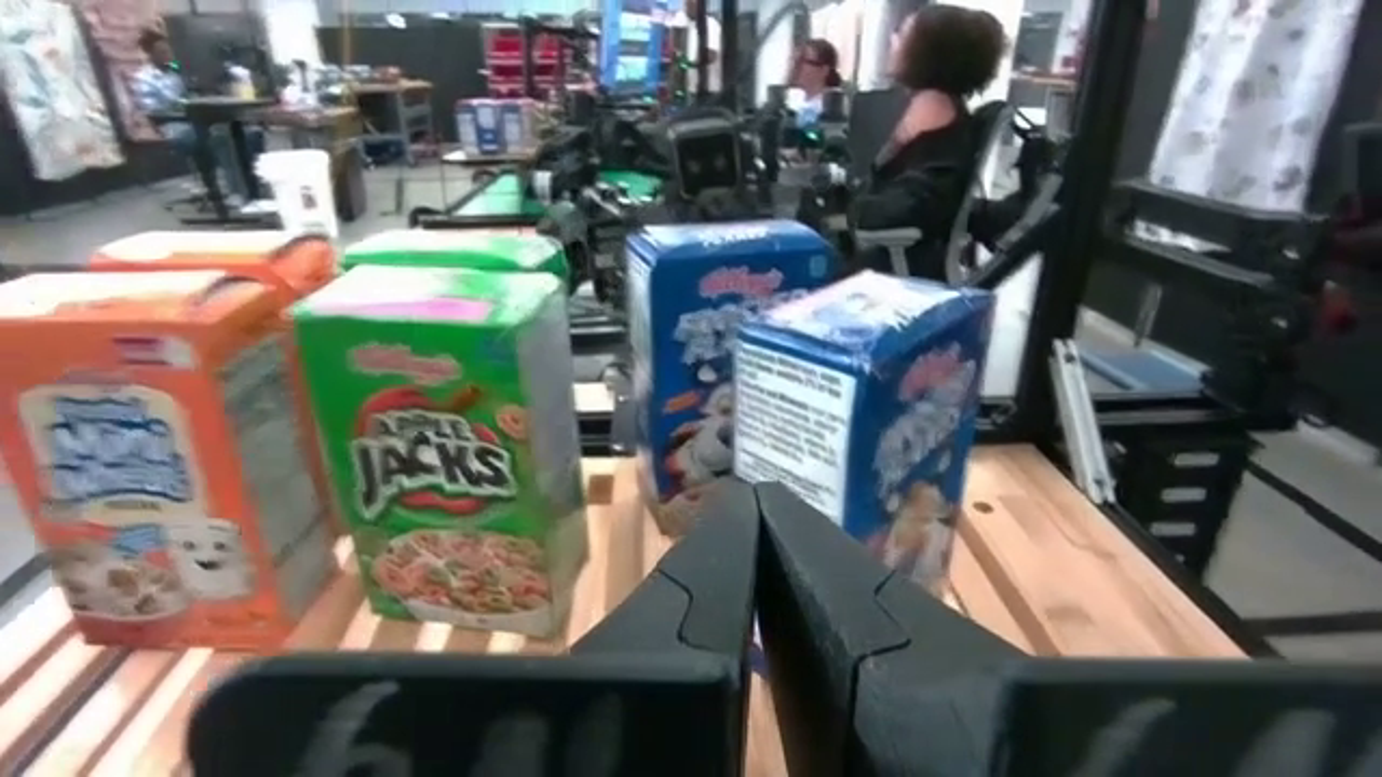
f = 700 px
Which has more distance from the camera: the orange box at (158, 467) or the blue boxes? the orange box
Before I do anything, I need to know how wide the green box at (443, 441) is. 0.082 m
The length of the green box at (443, 441) is what? 0.126 m
